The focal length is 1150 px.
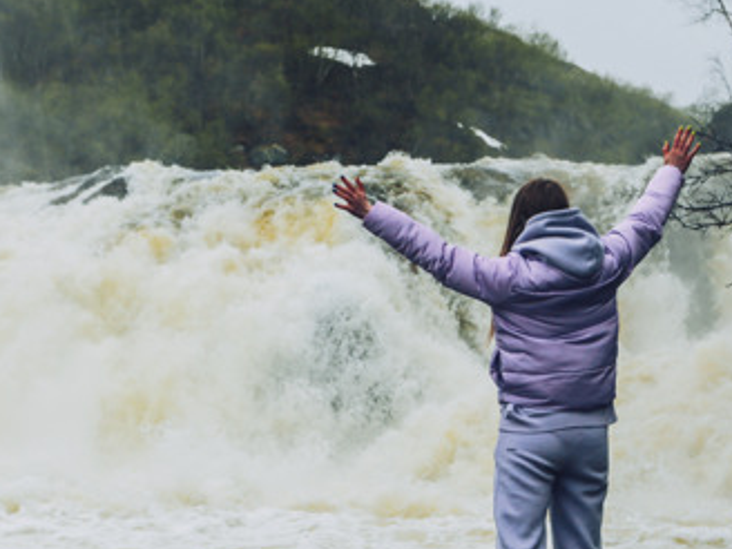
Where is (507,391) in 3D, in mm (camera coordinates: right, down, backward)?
(449, 375, -3713)

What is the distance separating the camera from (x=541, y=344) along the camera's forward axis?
369 cm

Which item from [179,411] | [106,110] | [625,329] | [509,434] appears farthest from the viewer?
[106,110]

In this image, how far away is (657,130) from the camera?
2077 inches

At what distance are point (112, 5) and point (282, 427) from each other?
48.0 meters

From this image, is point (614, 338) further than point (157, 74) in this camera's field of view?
No

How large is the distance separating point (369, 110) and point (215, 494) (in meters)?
42.4

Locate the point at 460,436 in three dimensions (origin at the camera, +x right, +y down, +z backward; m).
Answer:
(1.06, 1.83, -13.06)

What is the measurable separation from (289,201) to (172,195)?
216 cm

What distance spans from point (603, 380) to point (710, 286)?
14033mm

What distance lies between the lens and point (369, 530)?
1049 centimetres

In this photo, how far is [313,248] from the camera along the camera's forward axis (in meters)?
16.2

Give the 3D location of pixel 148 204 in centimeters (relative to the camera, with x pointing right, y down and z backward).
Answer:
(-348, -113, -1814)

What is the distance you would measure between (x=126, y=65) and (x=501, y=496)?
172ft

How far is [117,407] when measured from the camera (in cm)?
1407

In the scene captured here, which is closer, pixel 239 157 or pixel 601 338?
pixel 601 338

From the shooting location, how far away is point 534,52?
6080cm

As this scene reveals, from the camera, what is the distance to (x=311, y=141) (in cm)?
5186

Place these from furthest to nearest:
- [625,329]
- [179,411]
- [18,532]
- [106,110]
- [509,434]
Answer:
[106,110]
[625,329]
[179,411]
[18,532]
[509,434]

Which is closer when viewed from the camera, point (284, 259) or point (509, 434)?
point (509, 434)

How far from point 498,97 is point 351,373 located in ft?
141

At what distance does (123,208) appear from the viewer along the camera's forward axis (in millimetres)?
18097

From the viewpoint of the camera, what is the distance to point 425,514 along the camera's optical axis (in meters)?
11.2
